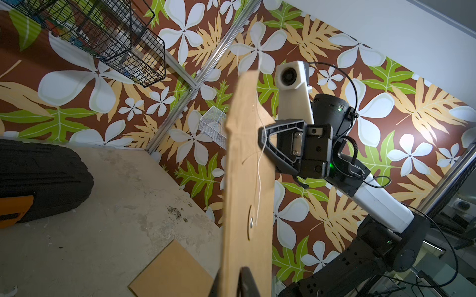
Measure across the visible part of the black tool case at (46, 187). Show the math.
Physical span ≈ 13.7 cm
Endpoints: (46, 144), (46, 216)
Span in pixels = 216 - 144 = 72 px
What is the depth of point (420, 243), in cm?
37.4
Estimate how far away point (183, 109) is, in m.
0.83
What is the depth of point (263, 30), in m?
0.78
